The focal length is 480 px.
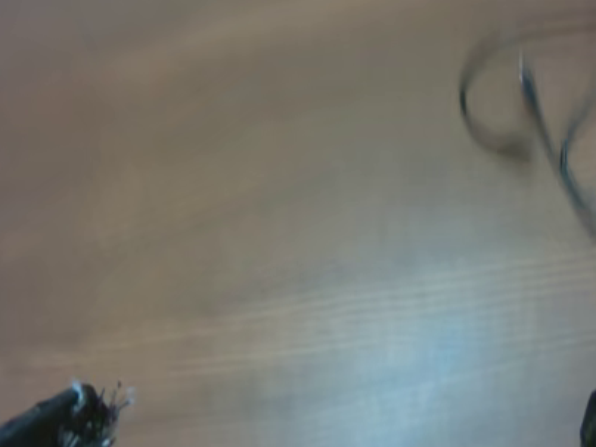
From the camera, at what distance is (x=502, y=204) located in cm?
38.9

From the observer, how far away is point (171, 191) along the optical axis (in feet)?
1.64

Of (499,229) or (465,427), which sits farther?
(499,229)

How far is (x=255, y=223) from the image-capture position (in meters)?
0.46

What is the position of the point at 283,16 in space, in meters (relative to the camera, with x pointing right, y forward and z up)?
(-0.014, 0.554, 0.235)

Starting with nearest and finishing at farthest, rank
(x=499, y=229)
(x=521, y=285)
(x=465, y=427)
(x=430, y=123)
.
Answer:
1. (x=465, y=427)
2. (x=521, y=285)
3. (x=499, y=229)
4. (x=430, y=123)

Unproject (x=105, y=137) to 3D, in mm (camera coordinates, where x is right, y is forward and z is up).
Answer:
(-211, 558, 94)

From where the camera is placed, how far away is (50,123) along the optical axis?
59.3 cm

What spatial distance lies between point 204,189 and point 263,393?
0.681 ft

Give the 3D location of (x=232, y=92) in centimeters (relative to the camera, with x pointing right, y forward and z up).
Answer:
(-6.9, 53.0, 14.1)

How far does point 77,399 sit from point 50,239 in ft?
1.58

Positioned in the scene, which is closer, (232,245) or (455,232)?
(455,232)

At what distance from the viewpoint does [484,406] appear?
333 millimetres

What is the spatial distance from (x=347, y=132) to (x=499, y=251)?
0.606 feet

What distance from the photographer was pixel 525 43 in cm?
44.6

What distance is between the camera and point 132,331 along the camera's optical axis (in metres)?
0.45

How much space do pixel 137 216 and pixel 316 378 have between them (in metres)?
0.25

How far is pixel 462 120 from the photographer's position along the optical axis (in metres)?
0.43

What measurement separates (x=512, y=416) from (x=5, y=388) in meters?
0.44

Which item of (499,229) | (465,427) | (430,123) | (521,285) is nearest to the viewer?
(465,427)

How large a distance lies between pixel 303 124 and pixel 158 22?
0.840 ft

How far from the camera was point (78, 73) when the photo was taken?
24.27 inches
